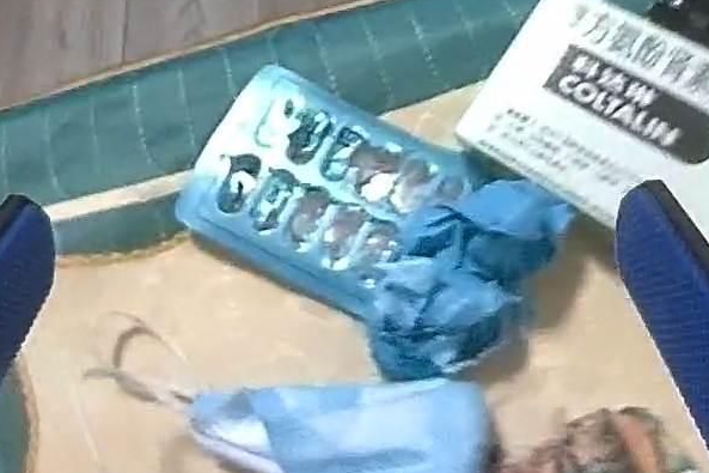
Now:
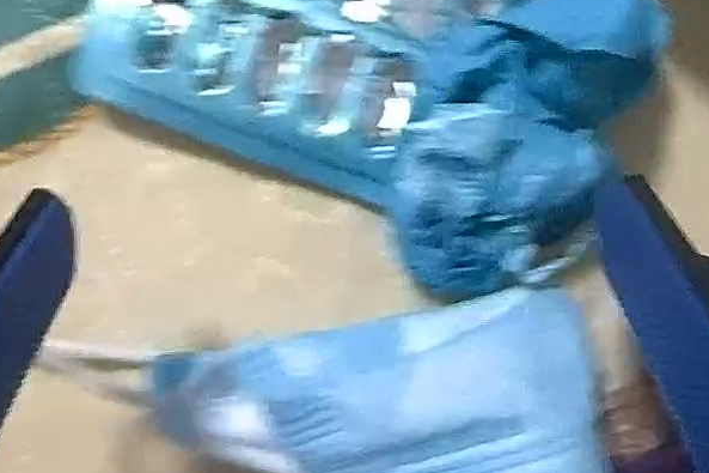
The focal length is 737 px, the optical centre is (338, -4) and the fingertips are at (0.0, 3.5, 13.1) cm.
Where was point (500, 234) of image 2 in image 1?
[432, 340]
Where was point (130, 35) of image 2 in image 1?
[214, 189]
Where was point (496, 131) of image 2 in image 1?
[432, 274]
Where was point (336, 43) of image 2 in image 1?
[349, 211]
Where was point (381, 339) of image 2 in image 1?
[344, 394]
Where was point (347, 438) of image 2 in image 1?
[312, 451]
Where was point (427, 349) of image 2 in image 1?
[371, 403]
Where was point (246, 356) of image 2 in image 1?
[256, 392]
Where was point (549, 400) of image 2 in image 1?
[442, 445]
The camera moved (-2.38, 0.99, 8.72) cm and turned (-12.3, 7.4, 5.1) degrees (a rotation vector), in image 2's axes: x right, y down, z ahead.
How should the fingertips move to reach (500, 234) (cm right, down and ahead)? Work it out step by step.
Same point in image 1: (432, 340)
Lens distortion: significant, but it mostly cancels in the depth
Corrected for the turn = (432, 340) rotated by (12.3, -7.4, -5.1) degrees = (354, 155)
Shift in x = 354 − 500 = -146 px
Pixels from centre = 354 − 338 = 16 px
Depth = (focal length × move right − pixels from centre × move ahead) ÷ shift = (737 × (-2.38) − 16 × 8.72) ÷ (-146) = (-1754.06 − 139.52) ÷ (-146) = -1893.58 ÷ (-146) = 13.0 cm
Right of the camera ≈ 3.0 cm
Down from the camera ≈ 4.4 cm
From the fingertips = (right, down, depth) − fingertips = (3.0, 4.4, 13.0) − (0.0, 3.5, 13.1) = (3.0, 0.9, -0.1) cm
If I closed now, would that point be between the fingertips? maybe
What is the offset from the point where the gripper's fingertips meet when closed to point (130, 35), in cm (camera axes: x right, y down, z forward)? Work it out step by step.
Same point in image 1: (214, 189)
Lens distortion: too large to triangulate
Depth ≈ 16.1 cm
Right of the camera ≈ -4.7 cm
Down from the camera ≈ 0.9 cm
From the fingertips = (right, down, depth) − fingertips = (-4.7, 0.9, 16.1) − (0.0, 3.5, 13.1) = (-4.7, -2.6, 3.0) cm
If I closed now, would that point be between the fingertips? no
